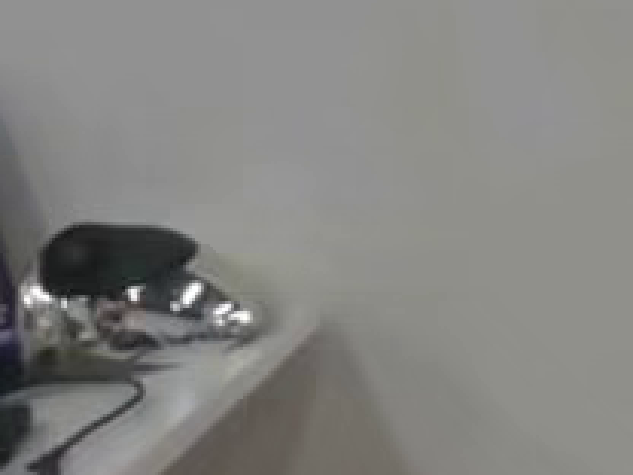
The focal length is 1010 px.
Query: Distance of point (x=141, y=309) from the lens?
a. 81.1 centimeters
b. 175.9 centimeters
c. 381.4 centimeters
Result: a
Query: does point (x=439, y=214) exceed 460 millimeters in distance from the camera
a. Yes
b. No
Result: a
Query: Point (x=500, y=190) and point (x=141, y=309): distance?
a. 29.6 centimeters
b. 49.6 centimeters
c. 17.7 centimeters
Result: a
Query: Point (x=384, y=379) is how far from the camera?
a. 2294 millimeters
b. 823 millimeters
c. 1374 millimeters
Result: b
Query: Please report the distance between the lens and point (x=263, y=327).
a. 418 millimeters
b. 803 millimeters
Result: b
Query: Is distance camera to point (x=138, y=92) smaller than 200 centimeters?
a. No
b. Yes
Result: b
